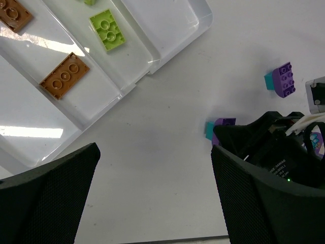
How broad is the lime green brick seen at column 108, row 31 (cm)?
Roughly 3.1 cm.

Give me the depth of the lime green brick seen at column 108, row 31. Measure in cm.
The lime green brick seen at column 108, row 31 sits about 27.6 cm away.

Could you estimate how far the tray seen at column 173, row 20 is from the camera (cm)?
Looks like 32.1 cm.

